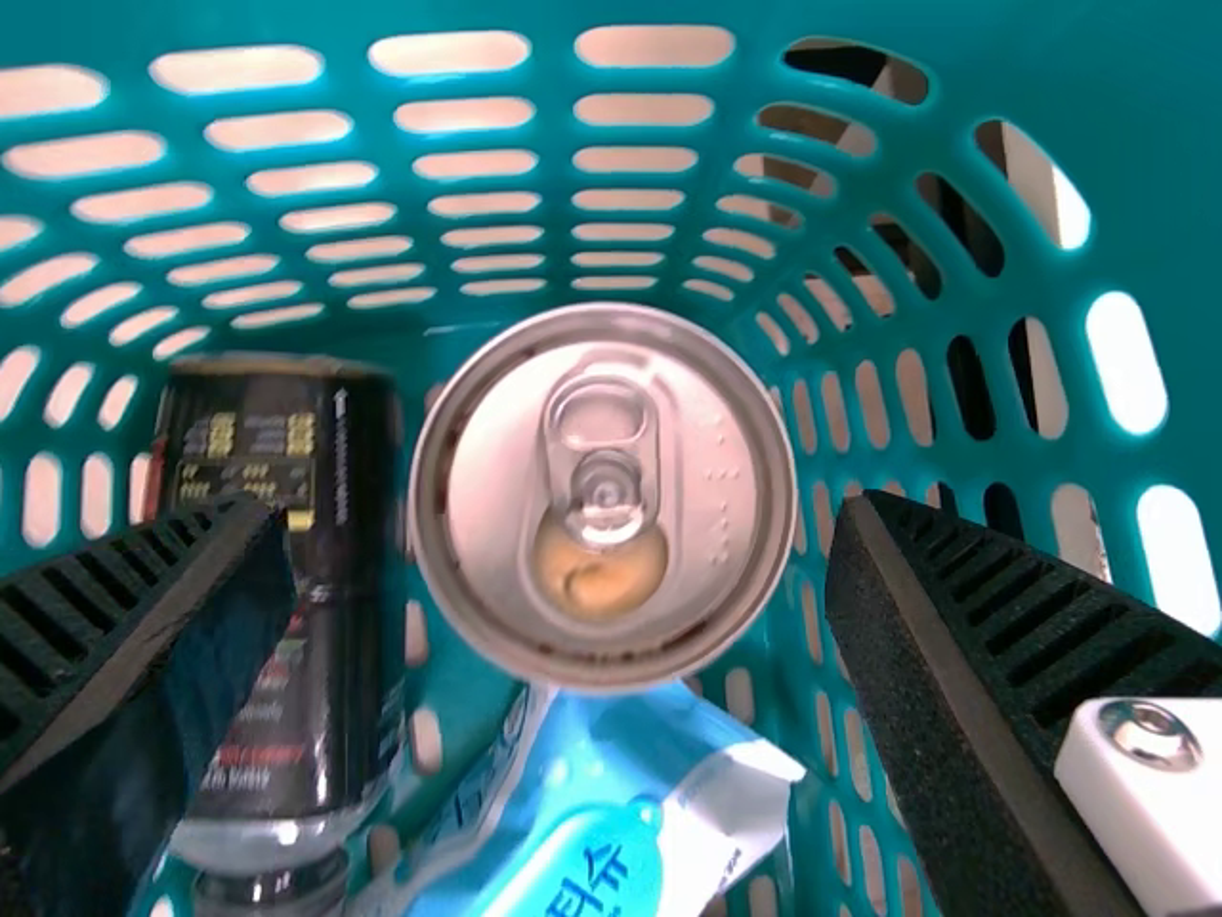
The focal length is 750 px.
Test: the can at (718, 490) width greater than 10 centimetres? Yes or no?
No.

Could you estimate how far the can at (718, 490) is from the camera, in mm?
109 millimetres.

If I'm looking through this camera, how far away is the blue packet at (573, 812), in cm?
20.0 centimetres.

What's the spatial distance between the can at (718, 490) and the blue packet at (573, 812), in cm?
13.2 centimetres.

